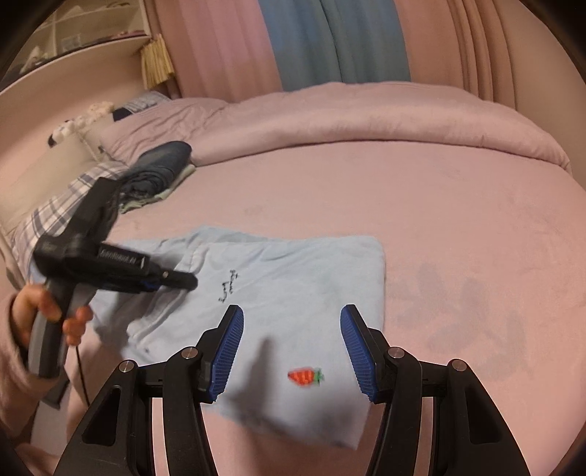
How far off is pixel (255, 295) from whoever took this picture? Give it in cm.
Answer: Close to 19.9 cm.
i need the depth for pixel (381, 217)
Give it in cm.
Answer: About 26.1 cm from the camera.
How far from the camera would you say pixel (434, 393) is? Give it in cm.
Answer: Maybe 6.1 cm.
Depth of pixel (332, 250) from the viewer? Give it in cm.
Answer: About 20.8 cm.
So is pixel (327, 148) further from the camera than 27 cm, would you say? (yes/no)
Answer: Yes
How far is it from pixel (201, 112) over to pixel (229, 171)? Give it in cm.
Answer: Around 72.1 cm.
